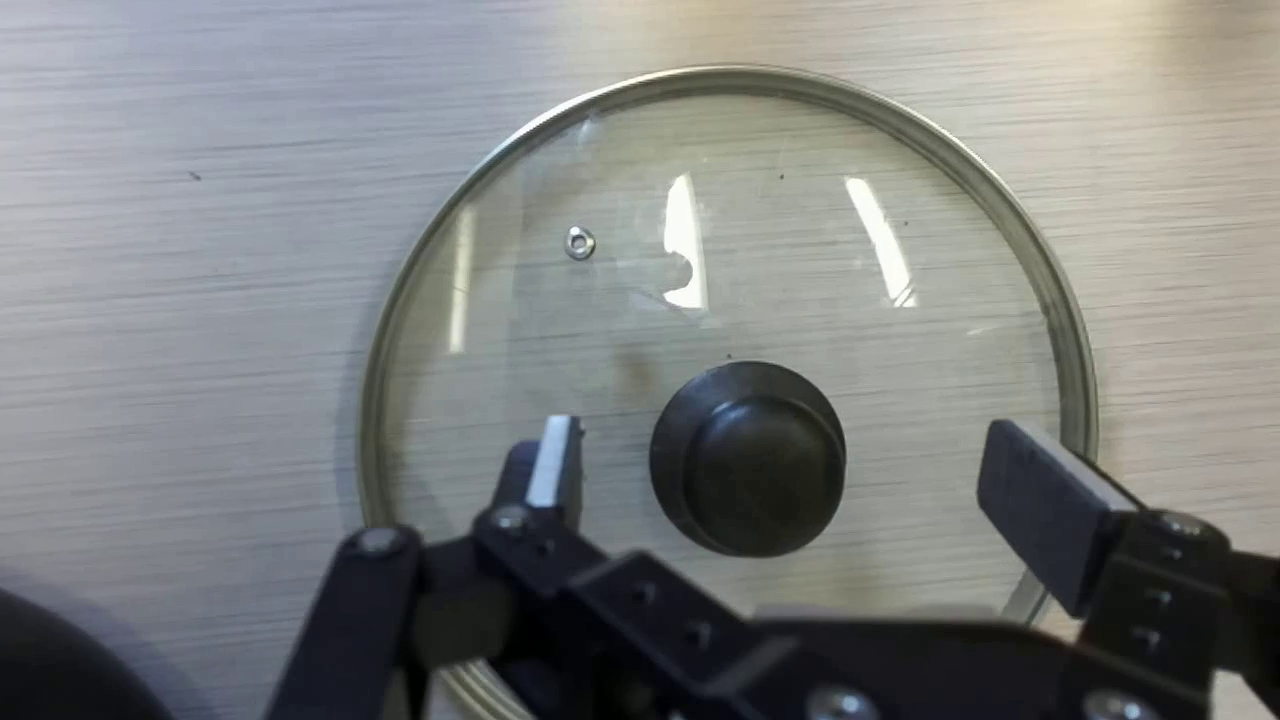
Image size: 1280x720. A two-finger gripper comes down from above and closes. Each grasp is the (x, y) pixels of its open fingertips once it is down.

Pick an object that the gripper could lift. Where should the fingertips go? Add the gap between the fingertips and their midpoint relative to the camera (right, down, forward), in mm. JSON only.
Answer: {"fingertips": [[636, 524], [836, 369]], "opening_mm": 85, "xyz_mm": [31, 28, 246]}

